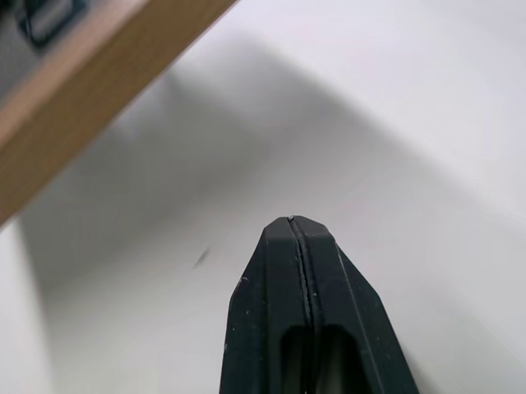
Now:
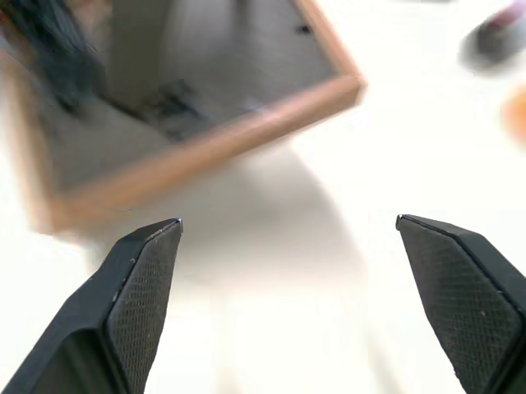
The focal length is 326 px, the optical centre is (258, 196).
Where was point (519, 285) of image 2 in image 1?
on the gripper
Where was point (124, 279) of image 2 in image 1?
on the gripper
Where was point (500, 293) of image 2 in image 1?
on the gripper
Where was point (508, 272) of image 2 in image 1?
on the gripper
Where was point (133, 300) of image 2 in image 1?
on the gripper
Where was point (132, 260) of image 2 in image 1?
on the gripper
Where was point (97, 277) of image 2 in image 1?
on the gripper
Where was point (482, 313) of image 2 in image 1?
on the gripper
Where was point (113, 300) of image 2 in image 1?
on the gripper
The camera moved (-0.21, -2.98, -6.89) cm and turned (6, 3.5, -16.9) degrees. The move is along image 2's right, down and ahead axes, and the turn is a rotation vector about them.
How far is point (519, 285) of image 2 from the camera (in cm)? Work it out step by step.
Match in image 1: it moves with the camera, so can't triangulate
Depth ≈ 6.1 cm
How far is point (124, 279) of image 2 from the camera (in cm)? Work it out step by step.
Match in image 1: it moves with the camera, so can't triangulate
Depth ≈ 6.4 cm
